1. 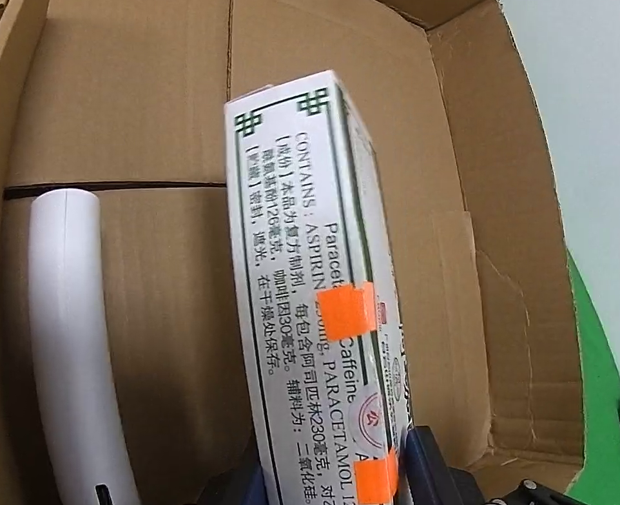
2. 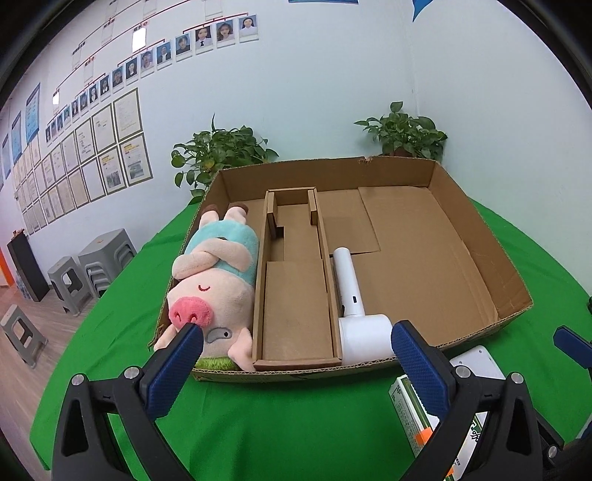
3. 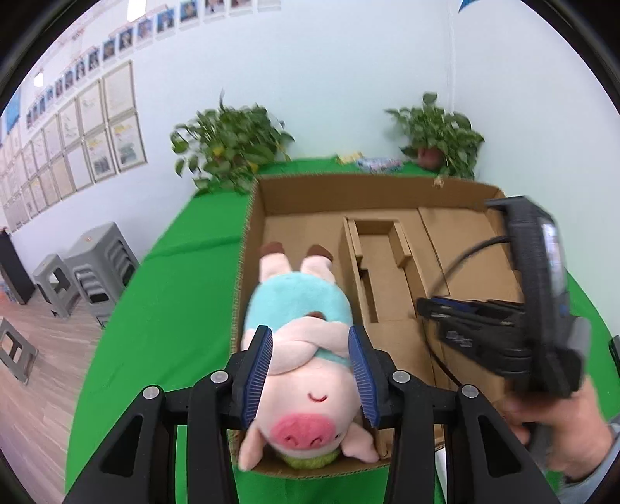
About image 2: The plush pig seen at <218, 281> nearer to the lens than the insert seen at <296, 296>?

Yes

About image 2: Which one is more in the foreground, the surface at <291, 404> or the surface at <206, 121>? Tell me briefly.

The surface at <291, 404>.

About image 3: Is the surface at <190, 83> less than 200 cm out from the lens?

Yes

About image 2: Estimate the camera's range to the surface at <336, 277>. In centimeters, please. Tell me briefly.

Depth: 29.8 cm.

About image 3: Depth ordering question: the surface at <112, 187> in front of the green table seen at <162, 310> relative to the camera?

No

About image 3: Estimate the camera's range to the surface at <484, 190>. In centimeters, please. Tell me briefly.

It's about 30.6 cm away.

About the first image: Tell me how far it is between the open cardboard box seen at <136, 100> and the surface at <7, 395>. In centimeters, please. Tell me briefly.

I'd say 13.4 cm.

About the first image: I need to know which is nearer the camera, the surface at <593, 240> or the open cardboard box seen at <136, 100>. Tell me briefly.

It's the open cardboard box seen at <136, 100>.

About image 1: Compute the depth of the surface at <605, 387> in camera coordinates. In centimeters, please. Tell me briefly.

43.9 cm or so.

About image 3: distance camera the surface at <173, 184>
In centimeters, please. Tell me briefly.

Roughly 112.0 cm from the viewpoint.

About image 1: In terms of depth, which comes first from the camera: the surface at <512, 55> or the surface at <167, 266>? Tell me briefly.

That's the surface at <167, 266>.

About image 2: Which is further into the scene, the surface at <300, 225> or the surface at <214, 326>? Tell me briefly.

The surface at <300, 225> is deeper.

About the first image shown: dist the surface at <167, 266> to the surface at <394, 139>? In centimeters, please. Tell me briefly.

~16.7 cm

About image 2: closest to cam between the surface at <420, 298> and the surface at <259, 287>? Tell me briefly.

The closer one is the surface at <259, 287>.

